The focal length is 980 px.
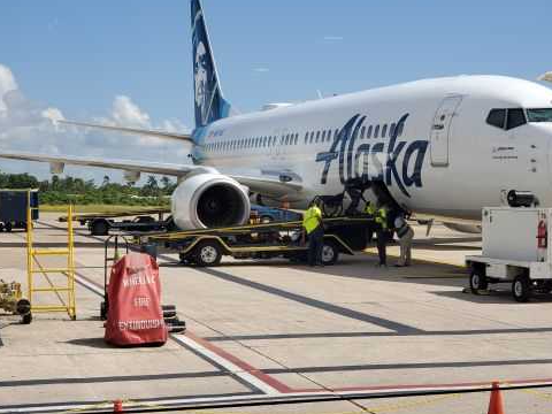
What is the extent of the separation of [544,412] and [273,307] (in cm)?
695

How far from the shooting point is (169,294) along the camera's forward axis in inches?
636

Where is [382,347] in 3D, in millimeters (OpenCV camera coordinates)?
(1217, 1613, 11207)

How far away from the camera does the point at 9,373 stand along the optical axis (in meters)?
9.61

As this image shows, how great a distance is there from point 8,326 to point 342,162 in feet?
44.0

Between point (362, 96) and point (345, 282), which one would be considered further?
point (362, 96)

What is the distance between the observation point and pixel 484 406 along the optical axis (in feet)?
27.2

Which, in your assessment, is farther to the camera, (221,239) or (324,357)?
(221,239)

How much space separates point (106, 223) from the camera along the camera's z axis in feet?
120

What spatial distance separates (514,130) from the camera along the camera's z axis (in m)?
19.0

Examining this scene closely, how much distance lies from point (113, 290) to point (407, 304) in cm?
553

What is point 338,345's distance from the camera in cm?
1135

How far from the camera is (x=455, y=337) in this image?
12.0 m

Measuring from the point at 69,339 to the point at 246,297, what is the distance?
4734 mm

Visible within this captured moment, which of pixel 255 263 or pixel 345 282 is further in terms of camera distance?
pixel 255 263

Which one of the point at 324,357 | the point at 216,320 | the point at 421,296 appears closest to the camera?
the point at 324,357

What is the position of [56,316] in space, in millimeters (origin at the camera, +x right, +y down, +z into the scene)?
(-3013, 1512, 13610)

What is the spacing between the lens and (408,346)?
11.3 m

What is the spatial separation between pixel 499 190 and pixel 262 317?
750 cm

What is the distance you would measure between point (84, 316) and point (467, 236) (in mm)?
26629

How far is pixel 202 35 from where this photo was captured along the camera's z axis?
43574 mm

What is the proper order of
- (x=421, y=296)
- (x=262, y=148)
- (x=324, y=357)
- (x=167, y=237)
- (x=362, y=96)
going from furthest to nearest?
(x=262, y=148), (x=362, y=96), (x=167, y=237), (x=421, y=296), (x=324, y=357)

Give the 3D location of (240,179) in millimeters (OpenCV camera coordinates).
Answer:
(-989, -763, 27764)
